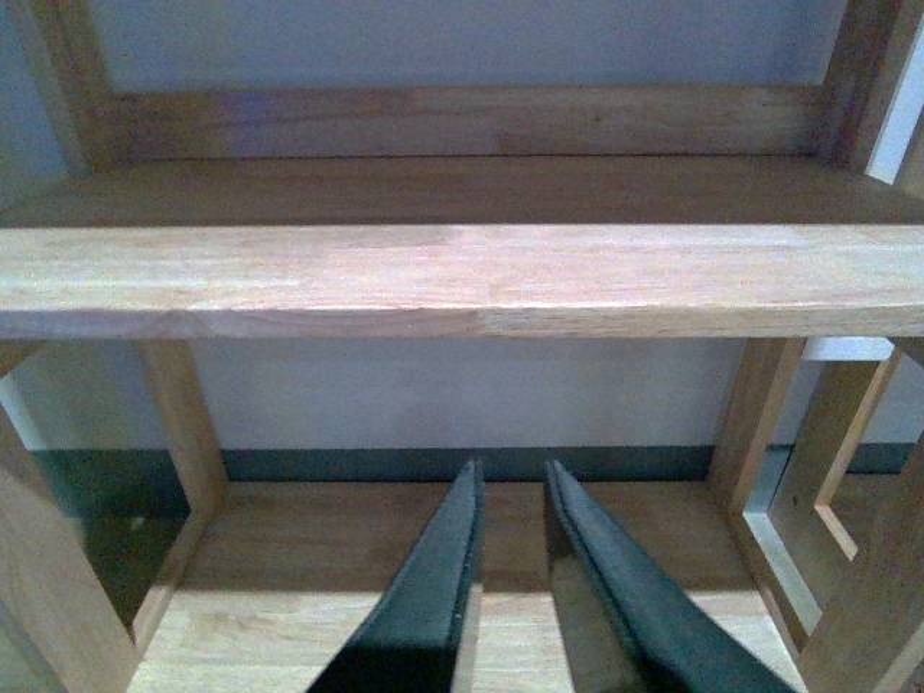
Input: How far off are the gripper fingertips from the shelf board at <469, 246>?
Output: 24.4 centimetres
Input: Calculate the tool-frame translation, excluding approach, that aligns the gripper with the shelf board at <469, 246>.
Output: left by 0.4 centimetres / down by 4.3 centimetres
